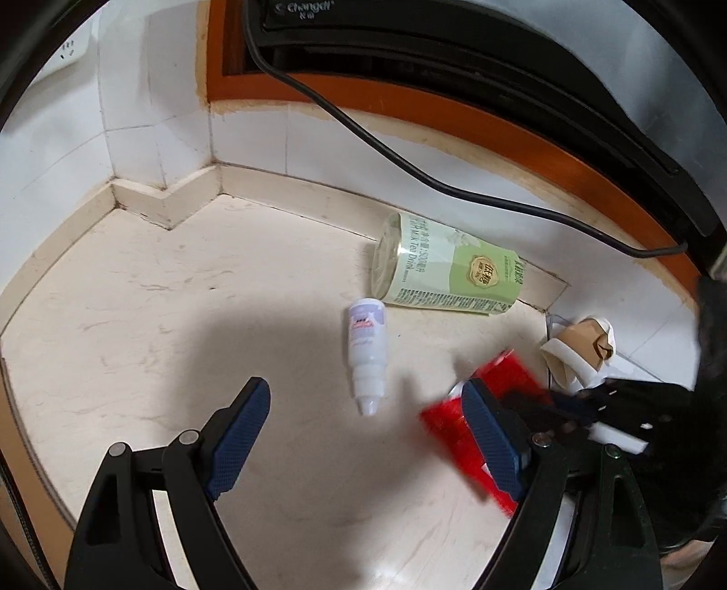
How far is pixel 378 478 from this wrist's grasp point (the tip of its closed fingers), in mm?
60

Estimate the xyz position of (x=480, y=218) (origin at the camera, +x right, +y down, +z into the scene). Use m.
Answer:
(0.096, -0.073, 0.208)

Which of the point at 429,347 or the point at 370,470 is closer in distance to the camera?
the point at 370,470

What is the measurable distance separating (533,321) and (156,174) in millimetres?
404

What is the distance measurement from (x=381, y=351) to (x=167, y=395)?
140 mm

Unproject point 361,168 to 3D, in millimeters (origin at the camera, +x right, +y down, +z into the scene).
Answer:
(-2, -119, 219)

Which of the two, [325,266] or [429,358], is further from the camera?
[325,266]

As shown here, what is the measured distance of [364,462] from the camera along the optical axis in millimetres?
139

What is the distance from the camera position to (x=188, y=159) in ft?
0.749

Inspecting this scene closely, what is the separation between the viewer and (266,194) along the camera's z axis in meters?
0.271

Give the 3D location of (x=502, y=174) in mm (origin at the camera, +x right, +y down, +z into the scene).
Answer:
(104, -99, 174)

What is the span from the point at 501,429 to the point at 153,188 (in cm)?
35.2

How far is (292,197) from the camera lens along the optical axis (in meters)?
0.262

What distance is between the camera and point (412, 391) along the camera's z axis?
0.171 m

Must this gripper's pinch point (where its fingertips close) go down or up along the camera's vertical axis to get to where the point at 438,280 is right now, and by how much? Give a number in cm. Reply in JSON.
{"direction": "up", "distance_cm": 5.2}

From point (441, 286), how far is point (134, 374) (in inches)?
8.65

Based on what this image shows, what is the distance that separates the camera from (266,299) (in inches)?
7.91

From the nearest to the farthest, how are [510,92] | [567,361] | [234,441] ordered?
[234,441] → [510,92] → [567,361]

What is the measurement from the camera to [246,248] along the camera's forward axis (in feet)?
0.767

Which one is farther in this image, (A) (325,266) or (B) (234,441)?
(A) (325,266)

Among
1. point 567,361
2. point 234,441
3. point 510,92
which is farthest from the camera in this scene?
point 567,361

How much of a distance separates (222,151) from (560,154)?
32.4cm

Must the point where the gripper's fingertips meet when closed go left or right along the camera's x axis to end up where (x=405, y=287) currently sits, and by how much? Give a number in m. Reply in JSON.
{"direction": "right", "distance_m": 0.026}

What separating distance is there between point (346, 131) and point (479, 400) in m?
0.213

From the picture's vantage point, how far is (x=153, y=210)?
232mm

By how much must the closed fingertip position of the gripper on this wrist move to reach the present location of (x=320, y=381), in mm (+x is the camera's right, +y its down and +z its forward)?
(-26, 11, 37)

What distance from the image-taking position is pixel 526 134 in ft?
0.469
